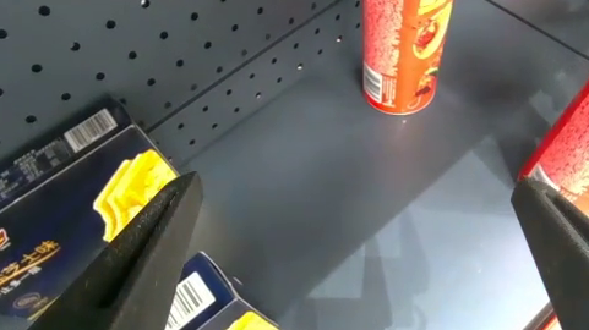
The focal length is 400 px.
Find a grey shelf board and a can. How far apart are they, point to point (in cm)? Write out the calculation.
Grey shelf board: at (356, 223), depth ≈ 32.0 cm
Can: at (405, 9), depth ≈ 26.1 cm
Gap across the image ≈ 14.4 cm
Depth gap = 32.0 - 26.1 = 5.9 cm
Total distance = √(gap across the image² + depth gap²) = √(14.4² + 5.9²) = 15.6 cm
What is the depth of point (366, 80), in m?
0.347
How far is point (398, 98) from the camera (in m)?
0.340
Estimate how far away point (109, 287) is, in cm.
8.1
